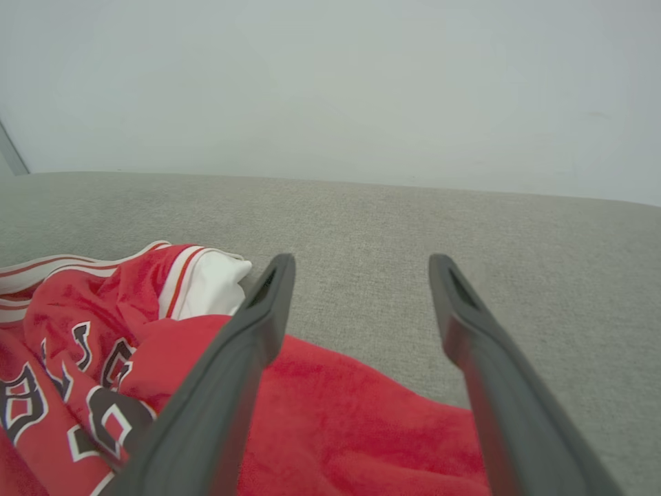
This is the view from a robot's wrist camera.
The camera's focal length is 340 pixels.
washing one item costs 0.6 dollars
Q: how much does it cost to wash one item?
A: it costs 0.6 dollars to wash one item.
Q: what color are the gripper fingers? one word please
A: gray
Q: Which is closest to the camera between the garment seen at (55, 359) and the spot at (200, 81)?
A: Going with the garment seen at (55, 359).
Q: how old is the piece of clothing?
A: can't tell from the photo
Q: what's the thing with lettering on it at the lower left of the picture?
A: it looks like a piece of clothing, maybe a sports jersey.
